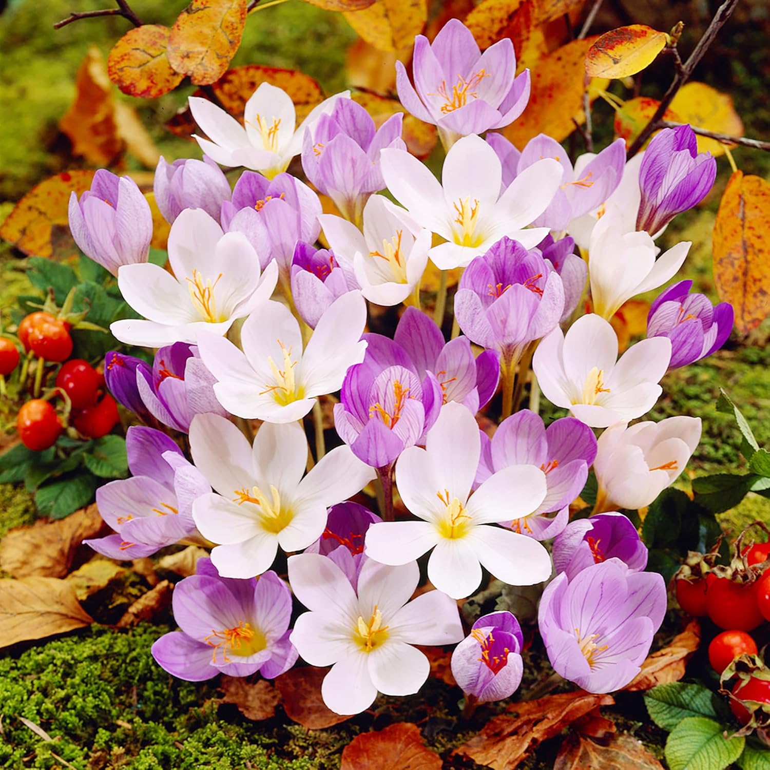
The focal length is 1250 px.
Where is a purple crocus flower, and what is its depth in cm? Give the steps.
Location: (227, 628)
Edge pixels: (153, 645), (290, 615)
Span in the image = √((290 − 153)² + (645 − 615)²) = 140 px
Actual span ≈ 5.3 cm
Distance = focal length × actual span / span in the image = 1250 × 5.3 / 140 = 47.3 cm
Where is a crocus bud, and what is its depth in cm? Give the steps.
Location: (672, 178)
Edge pixels: (649, 232), (692, 130)
Span in the image = √((692 − 649)² + (232 − 130)²) = 111 px
Actual span ≈ 4.4 cm
Distance = focal length × actual span / span in the image = 1250 × 4.4 / 111 = 49.5 cm
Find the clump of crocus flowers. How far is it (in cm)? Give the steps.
Location: (398, 386)
Edge pixels: (360, 710), (452, 20)
Span in the image = √((452 − 360)² + (710 − 20)²) = 696 px
Actual span ≈ 26.1 cm
Distance = focal length × actual span / span in the image = 1250 × 26.1 / 696 = 46.9 cm
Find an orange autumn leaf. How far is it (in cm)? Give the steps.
Location: (556, 95)
Edge pixels: (520, 149), (592, 37)
Span in the image = √((592 − 520)² + (149 − 37)²) = 133 px
Actual span ≈ 6.6 cm
Distance = focal length × actual span / span in the image = 1250 × 6.6 / 133 = 62.0 cm
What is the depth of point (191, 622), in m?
0.47
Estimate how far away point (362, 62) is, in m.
0.83
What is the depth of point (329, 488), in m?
0.46
